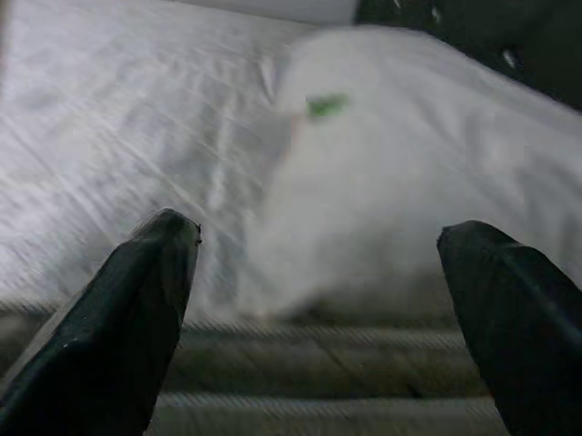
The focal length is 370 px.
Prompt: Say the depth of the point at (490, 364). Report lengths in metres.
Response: 0.080 m.

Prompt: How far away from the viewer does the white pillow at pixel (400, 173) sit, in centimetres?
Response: 27.6 cm.

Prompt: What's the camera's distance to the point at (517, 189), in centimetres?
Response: 26.2 cm.

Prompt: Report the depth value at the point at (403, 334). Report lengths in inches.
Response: 11.4 in.

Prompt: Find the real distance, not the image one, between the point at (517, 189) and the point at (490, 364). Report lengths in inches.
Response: 8.8 in.

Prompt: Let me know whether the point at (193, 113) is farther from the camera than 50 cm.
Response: Yes.

